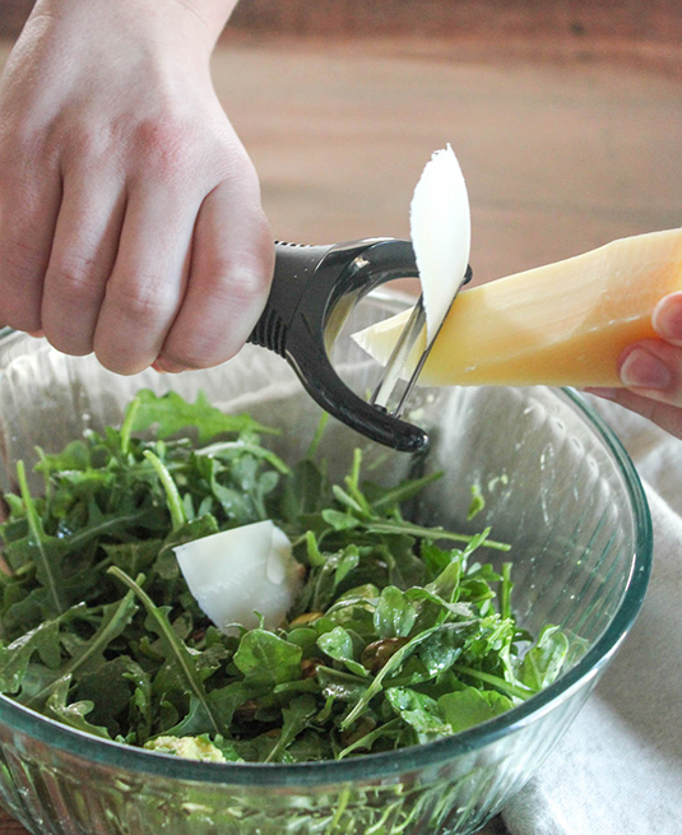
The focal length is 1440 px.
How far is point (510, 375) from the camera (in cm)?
37.1
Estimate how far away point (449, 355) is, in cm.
37.4
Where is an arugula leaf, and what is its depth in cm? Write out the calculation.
Location: (171, 644)
Endpoints: (116, 566), (218, 729)
Size in pixels = sqrt((218 - 116)^2 + (729 - 566)^2) = 192 px
True size ≈ 5.4 cm
Distance = focal length * true size / size in pixels = 1440 * 5.4 / 192 = 40.5 cm
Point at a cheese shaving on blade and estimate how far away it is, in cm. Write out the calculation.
Location: (440, 235)
Endpoints: (430, 342), (448, 145)
Size in pixels = sqrt((448 - 430)^2 + (342 - 145)^2) = 198 px
True size ≈ 4.9 cm
Distance = focal length * true size / size in pixels = 1440 * 4.9 / 198 = 35.6 cm
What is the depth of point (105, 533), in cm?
46.4
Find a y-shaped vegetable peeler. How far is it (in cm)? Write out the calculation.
Location: (323, 318)
Endpoints: (315, 246), (374, 440)
Size in pixels = sqrt((374 - 315)^2 + (440 - 246)^2) = 203 px
True size ≈ 5.2 cm
Distance = focal length * true size / size in pixels = 1440 * 5.2 / 203 = 36.9 cm
